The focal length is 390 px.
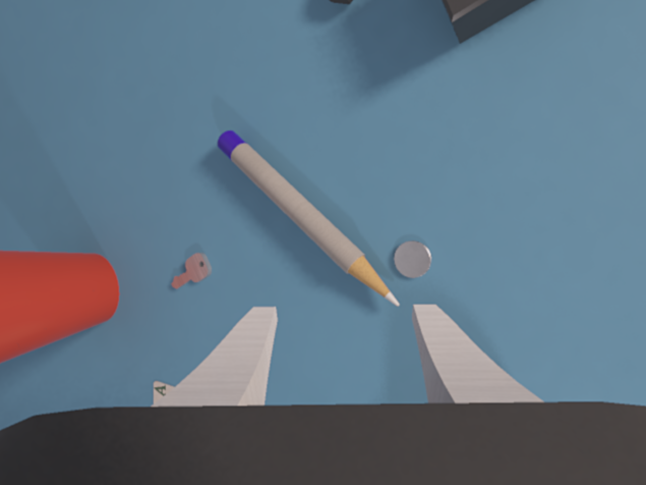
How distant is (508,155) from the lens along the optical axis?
0.597ft

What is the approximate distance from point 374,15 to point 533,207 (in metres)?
0.129

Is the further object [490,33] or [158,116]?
[158,116]

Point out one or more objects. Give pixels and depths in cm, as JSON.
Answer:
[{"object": "key", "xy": [194, 270], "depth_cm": 27.4}, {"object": "marker", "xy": [302, 212], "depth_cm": 22.0}, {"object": "coin", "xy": [412, 259], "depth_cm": 20.4}]

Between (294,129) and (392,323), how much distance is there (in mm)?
127

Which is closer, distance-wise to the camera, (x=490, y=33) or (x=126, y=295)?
(x=490, y=33)

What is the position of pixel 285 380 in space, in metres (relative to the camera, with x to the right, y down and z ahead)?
(-0.024, 0.089, 0.250)

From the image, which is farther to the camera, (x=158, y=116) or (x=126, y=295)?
(x=126, y=295)

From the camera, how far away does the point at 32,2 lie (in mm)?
346

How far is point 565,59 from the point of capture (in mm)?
169

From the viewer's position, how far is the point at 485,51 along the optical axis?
184 millimetres

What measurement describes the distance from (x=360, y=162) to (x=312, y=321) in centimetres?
9.9

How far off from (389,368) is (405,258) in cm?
6.3

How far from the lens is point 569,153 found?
0.170 meters

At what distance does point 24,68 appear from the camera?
35.8 cm

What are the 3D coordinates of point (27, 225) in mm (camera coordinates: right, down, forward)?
(-274, -15, 373)

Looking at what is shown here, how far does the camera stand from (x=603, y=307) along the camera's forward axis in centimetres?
16.8

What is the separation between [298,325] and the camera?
0.242 m
